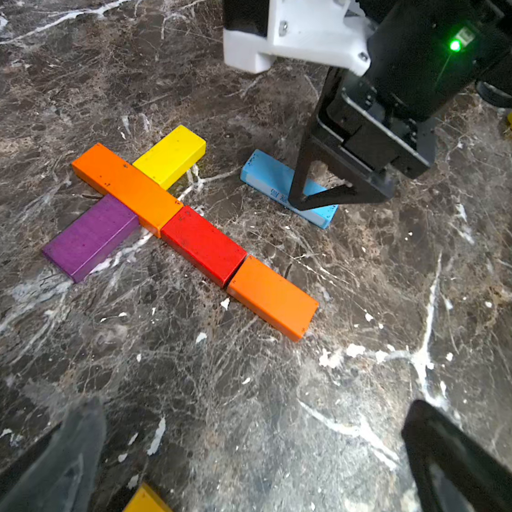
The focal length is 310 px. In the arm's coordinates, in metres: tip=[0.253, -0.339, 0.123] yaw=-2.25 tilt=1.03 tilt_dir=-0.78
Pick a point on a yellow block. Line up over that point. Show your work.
Yellow block: at (170, 155)
Going straight down, the gripper lands at: (219, 427)
Gap right in the image ~ -0.051 m
Gap up in the image ~ 0.185 m
Image right, in the arm's axes = (cos(yaw), sin(yaw)) = (cos(-2.25), sin(-2.25)) = (-0.628, -0.778)
Image up, in the arm's axes = (-sin(yaw), cos(yaw)) = (0.778, -0.628)
Move = gap right * image right + gap up * image up = -0.051 * (-0.628, -0.778) + 0.185 * (0.778, -0.628) = (0.176, -0.077) m
Target = tip + move = (0.253, -0.339) + (0.176, -0.077) = (0.429, -0.416) m
Length of the move = sqrt(0.176**2 + (-0.077)**2) = 0.192 m
Lined up before the move (within 0.02 m)? 0.192 >= 0.02, so no
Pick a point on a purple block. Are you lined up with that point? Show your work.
Purple block: at (92, 237)
Going straight down, the gripper lands at: (219, 427)
Gap right in the image ~ -0.094 m
Gap up in the image ~ 0.107 m
Image right, in the arm's axes = (cos(yaw), sin(yaw)) = (cos(-2.25), sin(-2.25)) = (-0.628, -0.778)
Image up, in the arm's axes = (-sin(yaw), cos(yaw)) = (0.778, -0.628)
Move = gap right * image right + gap up * image up = -0.094 * (-0.628, -0.778) + 0.107 * (0.778, -0.628) = (0.142, 0.006) m
Target = tip + move = (0.253, -0.339) + (0.142, 0.006) = (0.395, -0.333) m
Length of the move = sqrt(0.142**2 + 0.006**2) = 0.142 m
Lined up (within 0.02 m)? 0.142 >= 0.02, so no
